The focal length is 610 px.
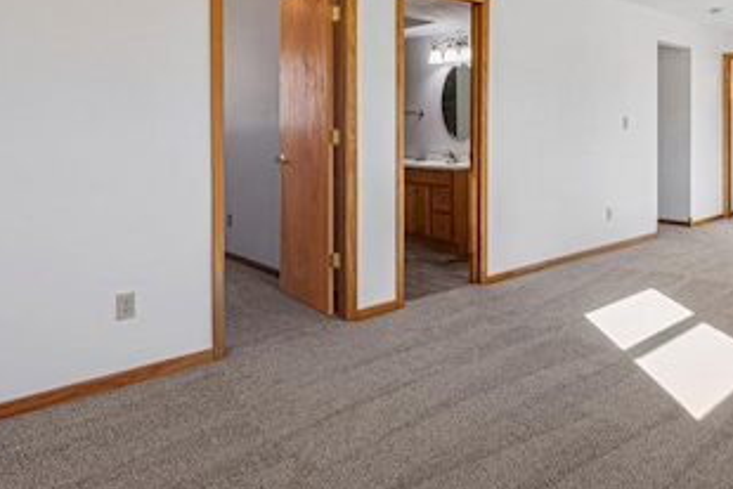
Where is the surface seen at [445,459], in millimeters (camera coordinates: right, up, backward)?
(292, -719, -2158)

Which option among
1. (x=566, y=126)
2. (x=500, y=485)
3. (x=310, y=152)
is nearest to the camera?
(x=500, y=485)

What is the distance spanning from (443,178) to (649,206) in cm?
215

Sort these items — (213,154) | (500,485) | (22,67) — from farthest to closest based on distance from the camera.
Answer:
(213,154)
(22,67)
(500,485)

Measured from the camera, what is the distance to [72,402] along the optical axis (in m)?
2.86

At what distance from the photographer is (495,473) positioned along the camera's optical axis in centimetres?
204

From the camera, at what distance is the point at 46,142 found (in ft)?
8.85

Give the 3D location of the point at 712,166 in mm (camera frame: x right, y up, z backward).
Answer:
(4248, 948, -6765)

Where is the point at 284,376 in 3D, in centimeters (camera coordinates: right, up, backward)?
(-34, -58, -297)

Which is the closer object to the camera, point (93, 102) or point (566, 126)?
point (93, 102)

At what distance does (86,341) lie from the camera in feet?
9.56

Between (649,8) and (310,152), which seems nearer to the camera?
(310,152)

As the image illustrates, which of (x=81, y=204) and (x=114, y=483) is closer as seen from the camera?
(x=114, y=483)

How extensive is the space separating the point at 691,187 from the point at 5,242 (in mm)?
6343

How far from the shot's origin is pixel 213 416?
263 cm

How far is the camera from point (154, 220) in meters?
3.00

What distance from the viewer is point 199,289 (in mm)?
3174

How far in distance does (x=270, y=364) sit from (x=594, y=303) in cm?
203

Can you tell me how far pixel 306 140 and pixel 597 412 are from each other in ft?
7.86

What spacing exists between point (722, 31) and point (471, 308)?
5.44 m

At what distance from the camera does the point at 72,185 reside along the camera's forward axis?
9.13ft

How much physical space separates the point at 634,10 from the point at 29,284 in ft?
17.3

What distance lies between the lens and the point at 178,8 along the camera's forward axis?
289 centimetres
